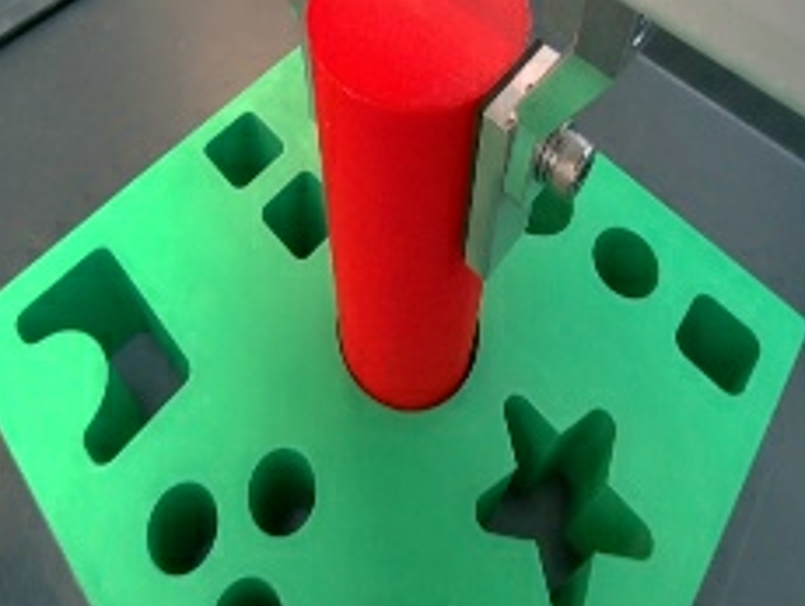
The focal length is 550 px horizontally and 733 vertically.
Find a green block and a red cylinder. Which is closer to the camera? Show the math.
Green block: pixel (250, 534), depth ≈ 16.9 cm
Red cylinder: pixel (407, 33), depth ≈ 11.4 cm
Depths: 11.4 < 16.9
Closer: red cylinder
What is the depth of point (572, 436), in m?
0.196
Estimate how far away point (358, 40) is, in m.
0.113
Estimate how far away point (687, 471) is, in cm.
18.1
